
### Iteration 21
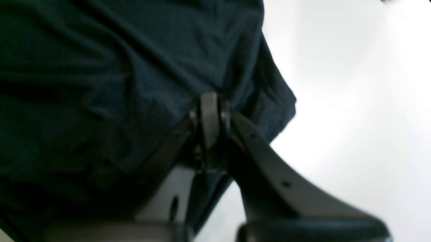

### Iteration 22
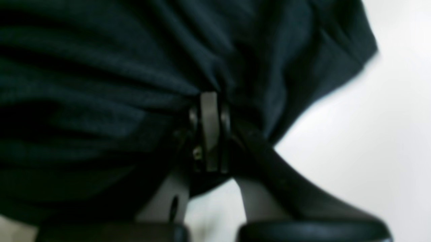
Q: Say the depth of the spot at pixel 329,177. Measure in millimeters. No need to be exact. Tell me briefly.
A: Close to 138 millimetres.
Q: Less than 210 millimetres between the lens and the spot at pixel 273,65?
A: Yep.
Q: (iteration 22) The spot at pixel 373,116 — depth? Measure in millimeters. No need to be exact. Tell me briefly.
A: Maybe 146 millimetres.
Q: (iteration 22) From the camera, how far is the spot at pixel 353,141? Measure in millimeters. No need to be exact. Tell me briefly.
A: Close to 142 millimetres.
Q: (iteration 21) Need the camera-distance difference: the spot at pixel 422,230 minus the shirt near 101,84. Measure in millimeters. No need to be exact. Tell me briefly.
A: The spot at pixel 422,230 is 75 millimetres farther back.
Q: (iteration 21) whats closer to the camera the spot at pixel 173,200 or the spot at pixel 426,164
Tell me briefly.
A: The spot at pixel 173,200 is in front.
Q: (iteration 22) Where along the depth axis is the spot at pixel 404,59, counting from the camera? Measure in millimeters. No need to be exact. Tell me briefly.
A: Somewhere near 153 millimetres.
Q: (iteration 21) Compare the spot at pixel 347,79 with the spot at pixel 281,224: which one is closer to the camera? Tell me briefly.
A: The nearer one is the spot at pixel 281,224.
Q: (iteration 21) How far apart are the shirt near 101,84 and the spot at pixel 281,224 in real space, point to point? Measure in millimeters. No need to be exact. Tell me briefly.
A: About 162 millimetres, straight-line.
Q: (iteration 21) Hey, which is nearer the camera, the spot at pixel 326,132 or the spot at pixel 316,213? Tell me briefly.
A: I'd say the spot at pixel 316,213.
